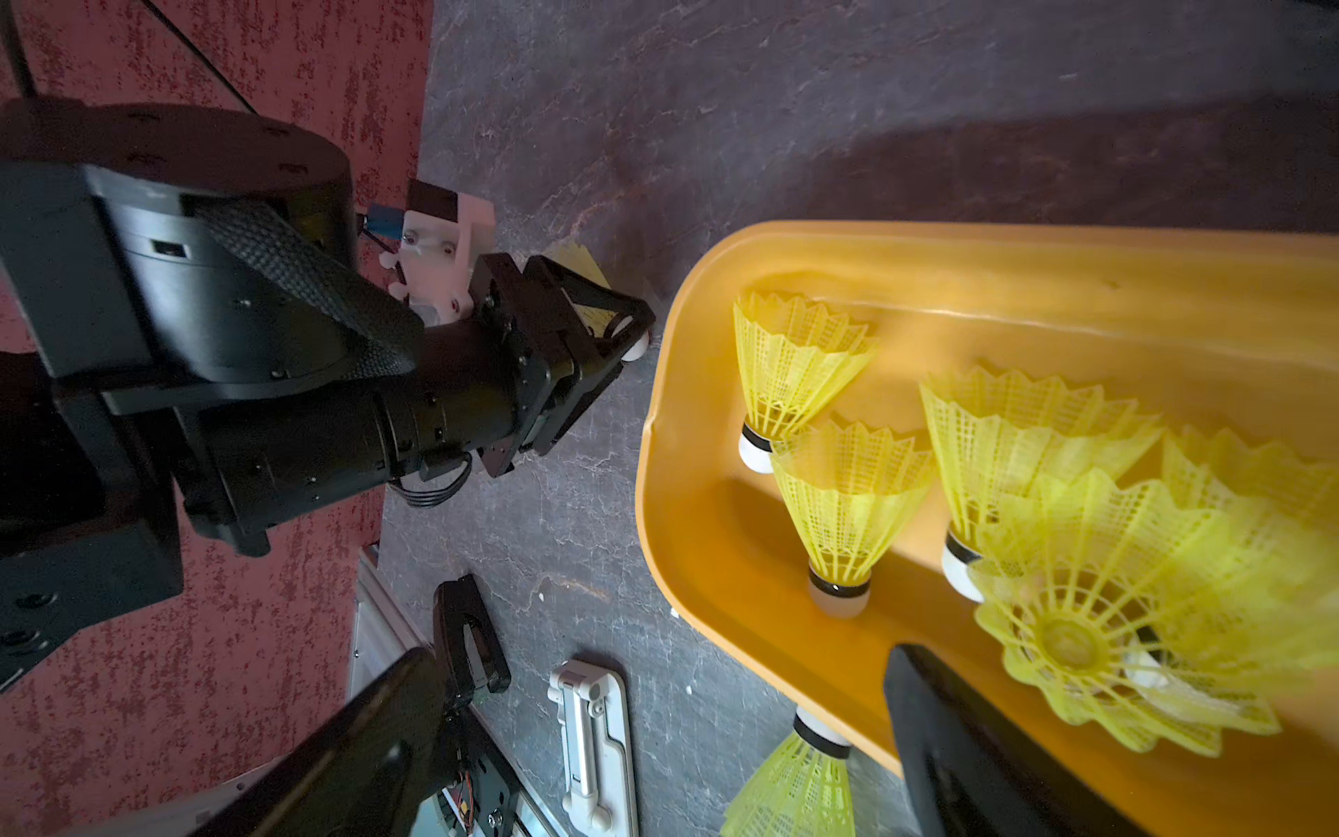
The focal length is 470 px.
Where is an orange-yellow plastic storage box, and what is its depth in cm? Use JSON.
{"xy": [1197, 321], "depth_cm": 14.5}
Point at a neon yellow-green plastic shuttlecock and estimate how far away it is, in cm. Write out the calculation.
Position in the image: (1109, 605)
Edge pixels: (1079, 479), (1146, 750)
Apparent span = √((1146 − 1079)² + (750 − 479)²) = 279 px
Physical span ≈ 8.7 cm
Depth = focal length × physical span / apparent span = 470 × 8.7 / 279 = 14.7 cm
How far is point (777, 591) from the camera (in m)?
0.235
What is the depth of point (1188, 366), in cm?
15.5
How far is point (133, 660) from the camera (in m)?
0.521
